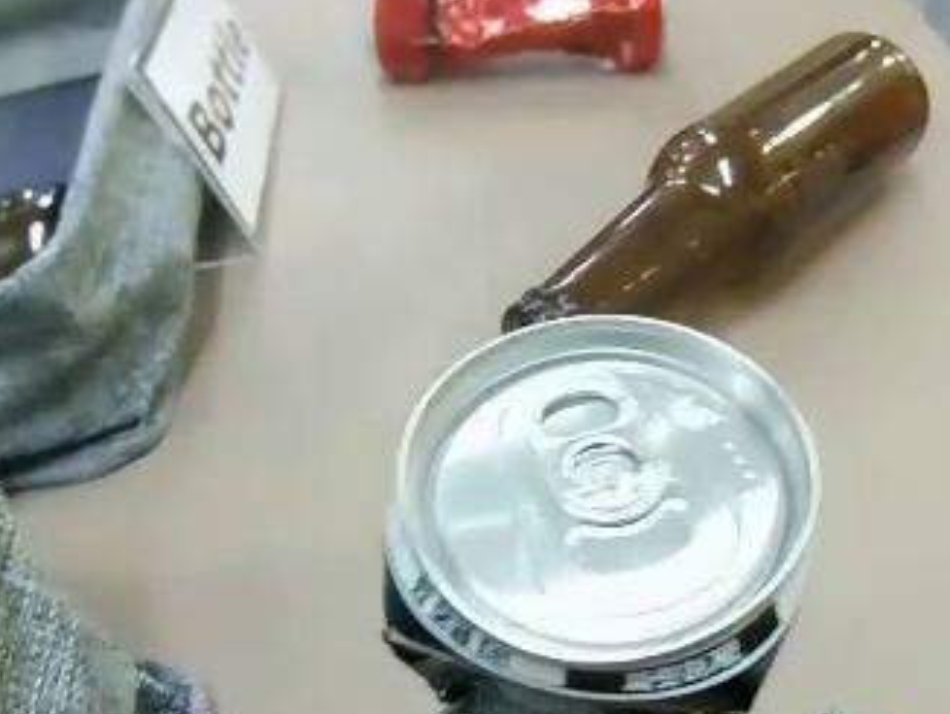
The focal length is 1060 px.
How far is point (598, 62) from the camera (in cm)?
44.3
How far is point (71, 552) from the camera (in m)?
0.289
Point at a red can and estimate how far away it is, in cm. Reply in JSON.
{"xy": [593, 1], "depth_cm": 41.0}
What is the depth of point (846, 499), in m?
0.285
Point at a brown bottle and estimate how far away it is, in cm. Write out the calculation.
Location: (773, 170)
Edges: (674, 139), (757, 273)
Apparent size = √((757 - 674)² + (273 - 139)²) = 158 px
Actual size ≈ 5.0 cm
Depth = focal length · actual size / apparent size = 1060 · 5.0 / 158 = 33.5 cm
